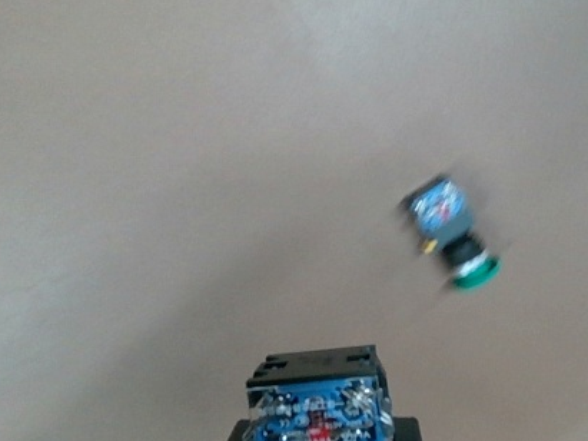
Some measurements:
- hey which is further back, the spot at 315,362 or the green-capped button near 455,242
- the green-capped button near 455,242
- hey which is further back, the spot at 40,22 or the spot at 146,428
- the spot at 146,428
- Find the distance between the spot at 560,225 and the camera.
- around 0.396 m
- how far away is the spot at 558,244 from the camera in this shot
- around 0.400 m
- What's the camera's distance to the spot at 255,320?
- around 0.417 m
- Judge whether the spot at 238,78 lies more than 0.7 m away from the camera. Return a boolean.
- false
